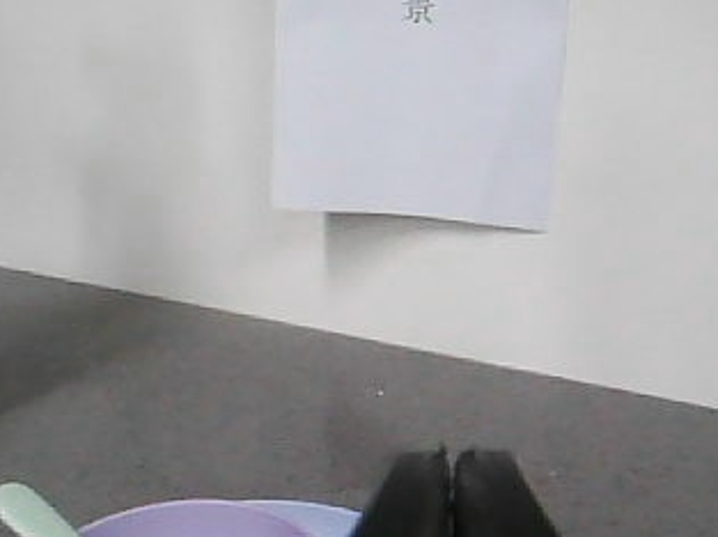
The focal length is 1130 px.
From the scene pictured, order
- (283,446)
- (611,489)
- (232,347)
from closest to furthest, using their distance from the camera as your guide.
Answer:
(611,489)
(283,446)
(232,347)

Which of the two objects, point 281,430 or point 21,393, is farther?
point 21,393

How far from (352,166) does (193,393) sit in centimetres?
20.3

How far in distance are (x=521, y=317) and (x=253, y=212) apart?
242mm

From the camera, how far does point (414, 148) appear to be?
0.842 meters

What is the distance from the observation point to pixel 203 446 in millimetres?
758

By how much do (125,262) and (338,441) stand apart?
0.343 meters

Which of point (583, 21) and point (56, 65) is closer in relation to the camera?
point (583, 21)

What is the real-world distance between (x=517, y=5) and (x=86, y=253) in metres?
0.465

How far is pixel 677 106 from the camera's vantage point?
76.6cm

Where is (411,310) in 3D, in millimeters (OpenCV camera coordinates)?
(44, 34, 906)

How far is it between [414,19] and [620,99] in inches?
6.21

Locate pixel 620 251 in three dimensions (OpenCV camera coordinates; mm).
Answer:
(192, -13, 815)

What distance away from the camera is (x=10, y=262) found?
108.1cm

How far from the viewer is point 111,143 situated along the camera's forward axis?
99.2cm

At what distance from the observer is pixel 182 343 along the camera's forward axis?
926 mm

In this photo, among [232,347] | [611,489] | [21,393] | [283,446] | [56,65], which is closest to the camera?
[611,489]

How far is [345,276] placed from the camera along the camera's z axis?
0.925 m

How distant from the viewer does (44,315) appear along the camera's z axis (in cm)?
98.4

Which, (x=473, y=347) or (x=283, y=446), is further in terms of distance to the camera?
(x=473, y=347)

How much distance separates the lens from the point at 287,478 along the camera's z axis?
2.353 feet

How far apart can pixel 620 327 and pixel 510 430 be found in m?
0.124

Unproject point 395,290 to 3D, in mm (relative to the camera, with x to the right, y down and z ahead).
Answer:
(31, 17, 907)
